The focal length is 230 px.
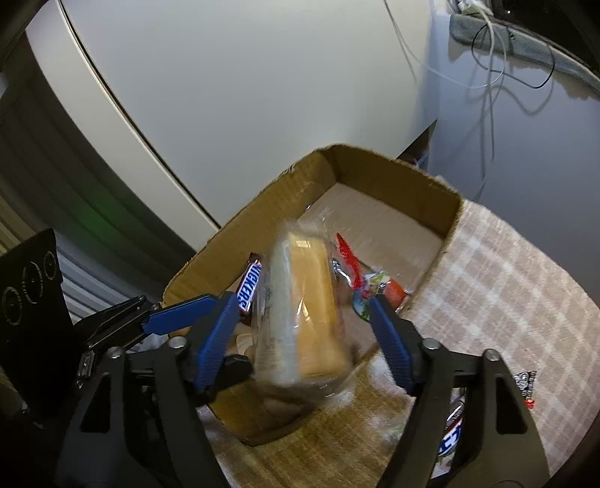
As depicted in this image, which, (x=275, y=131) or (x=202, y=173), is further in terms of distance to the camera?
(x=275, y=131)

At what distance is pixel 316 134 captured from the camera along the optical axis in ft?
0.977

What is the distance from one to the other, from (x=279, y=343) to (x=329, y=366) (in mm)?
32

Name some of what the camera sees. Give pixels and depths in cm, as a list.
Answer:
- wrapped sandwich pack (300,315): 13.0 cm
- cardboard box (424,195): 19.5 cm
- checked cloth (499,270): 16.6 cm

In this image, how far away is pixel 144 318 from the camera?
0.127 metres

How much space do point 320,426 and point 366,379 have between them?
57 mm

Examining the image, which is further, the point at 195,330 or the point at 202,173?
the point at 202,173

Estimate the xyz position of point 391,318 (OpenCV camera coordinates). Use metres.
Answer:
(0.039, 0.035, 0.090)

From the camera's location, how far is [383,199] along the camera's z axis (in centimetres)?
24.7

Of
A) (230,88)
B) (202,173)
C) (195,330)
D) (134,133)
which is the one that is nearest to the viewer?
(195,330)

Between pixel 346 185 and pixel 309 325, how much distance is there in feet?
0.652

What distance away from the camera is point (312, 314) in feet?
0.436

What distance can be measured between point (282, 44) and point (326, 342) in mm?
285

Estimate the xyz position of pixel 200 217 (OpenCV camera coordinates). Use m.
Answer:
(-0.115, -0.023, 0.244)

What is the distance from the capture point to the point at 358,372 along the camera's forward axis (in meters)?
0.167

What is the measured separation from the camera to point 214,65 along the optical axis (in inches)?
6.50

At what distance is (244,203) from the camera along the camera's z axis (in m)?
0.283

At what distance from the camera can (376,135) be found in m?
0.385
